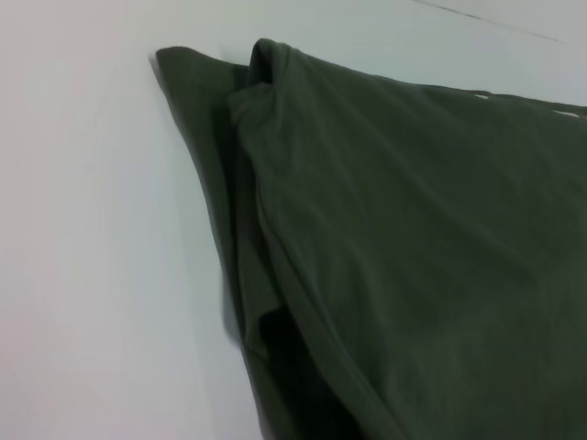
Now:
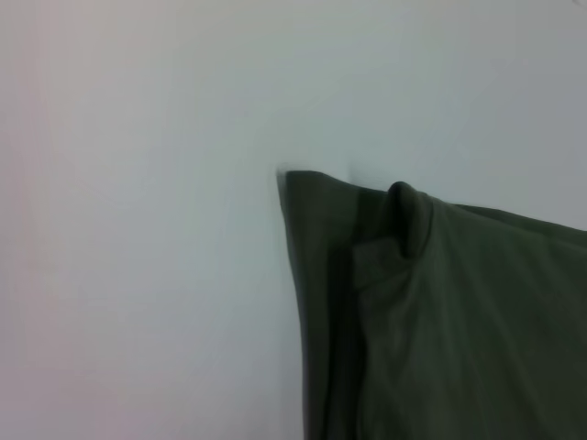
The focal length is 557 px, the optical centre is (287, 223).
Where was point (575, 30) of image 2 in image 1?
[485, 45]
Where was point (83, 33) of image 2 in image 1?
out of view
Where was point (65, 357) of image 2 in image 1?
out of view
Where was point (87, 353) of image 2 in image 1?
out of view
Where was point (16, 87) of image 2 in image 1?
out of view
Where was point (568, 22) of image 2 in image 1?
[476, 39]
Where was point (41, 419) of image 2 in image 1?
out of view
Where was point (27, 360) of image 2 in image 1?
out of view
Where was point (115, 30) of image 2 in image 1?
out of view
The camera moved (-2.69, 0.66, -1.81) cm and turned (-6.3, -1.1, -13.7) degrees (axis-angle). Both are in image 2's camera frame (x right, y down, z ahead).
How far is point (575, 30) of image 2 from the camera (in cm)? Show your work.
Match in image 1: (485, 45)
Lens distortion: small
Corrected for the turn = (485, 45) rotated by (6.3, 1.1, 13.7) degrees = (551, 30)
Disparity in x = 551 − 575 = -24 px
Pixels from centre = 551 − 287 = 264 px
Depth = (focal length × move right − pixels from centre × move ahead) / disparity = (557 × (-2.69) − 264 × (-1.81)) / (-24) = (-1498.33 − (-477.84)) / (-24) = -1020.49 / (-24) = 42.5 cm
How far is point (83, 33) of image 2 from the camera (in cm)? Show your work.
Match in image 1: out of view, so can't triangulate
Estimated depth ≈ 20.6 cm
